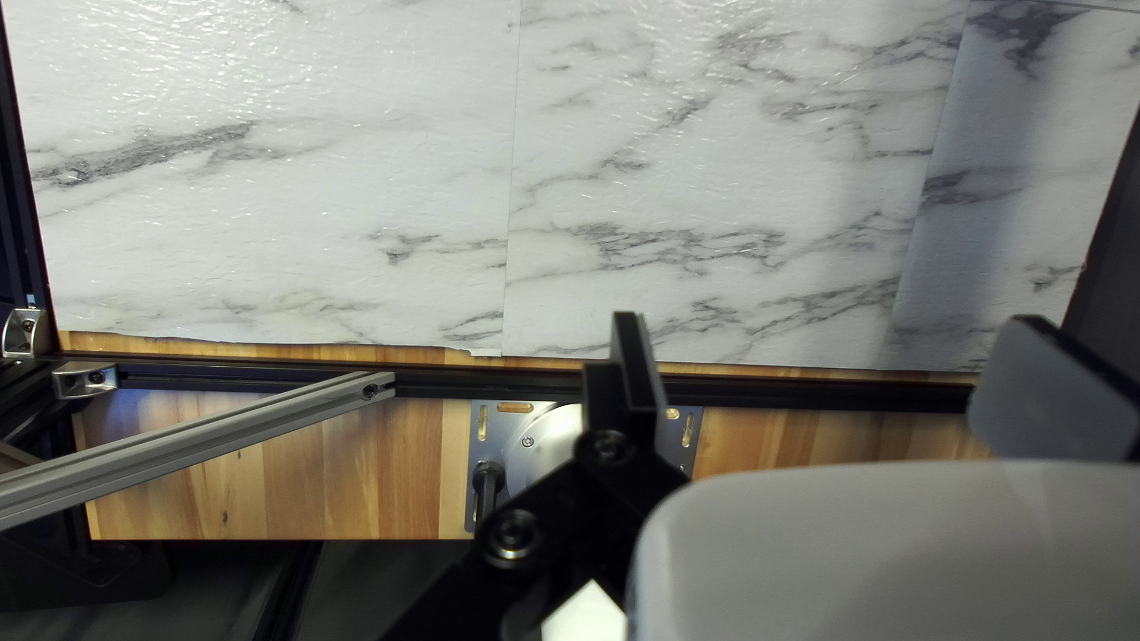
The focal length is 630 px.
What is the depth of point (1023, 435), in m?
0.132
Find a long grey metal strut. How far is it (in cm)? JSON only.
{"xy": [92, 472], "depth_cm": 33.2}
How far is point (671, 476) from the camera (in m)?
0.096
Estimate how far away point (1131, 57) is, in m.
0.459
